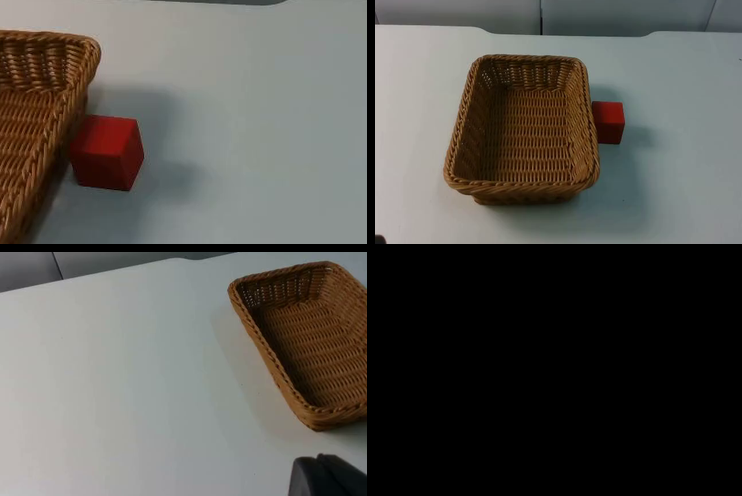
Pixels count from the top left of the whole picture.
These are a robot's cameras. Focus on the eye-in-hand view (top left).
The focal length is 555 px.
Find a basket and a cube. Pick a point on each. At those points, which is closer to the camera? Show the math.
Basket: at (7, 132), depth: about 56.8 cm
Cube: at (107, 152), depth: about 48.8 cm
Compare the depths: 48.8 < 56.8
Answer: cube
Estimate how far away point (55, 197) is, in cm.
52.1
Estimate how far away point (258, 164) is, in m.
0.543
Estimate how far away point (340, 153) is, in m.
0.549
